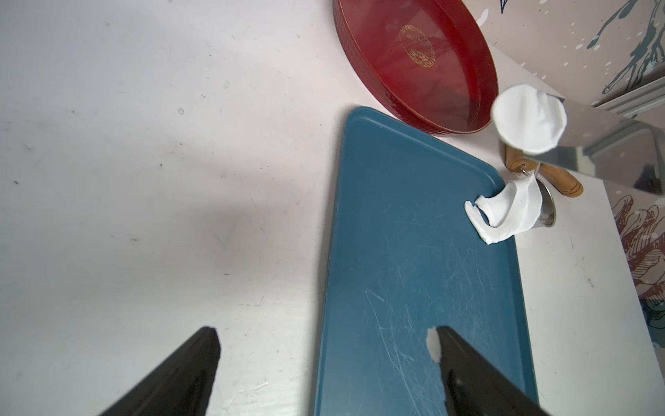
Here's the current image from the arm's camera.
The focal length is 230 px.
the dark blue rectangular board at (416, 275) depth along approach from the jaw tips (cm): 11.9
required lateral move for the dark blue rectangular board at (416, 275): right
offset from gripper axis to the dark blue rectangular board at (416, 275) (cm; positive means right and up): (9.1, -8.1)
